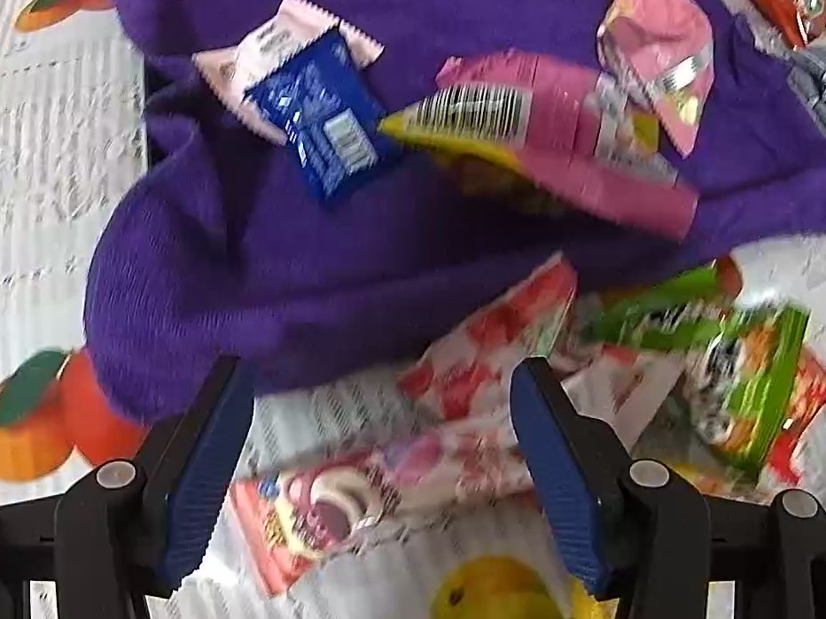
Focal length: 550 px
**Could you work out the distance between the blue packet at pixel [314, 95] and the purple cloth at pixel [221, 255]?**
7.0 cm

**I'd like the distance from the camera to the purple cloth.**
18.2 cm

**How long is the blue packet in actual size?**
5.9 cm

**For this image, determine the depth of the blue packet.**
20.2 cm

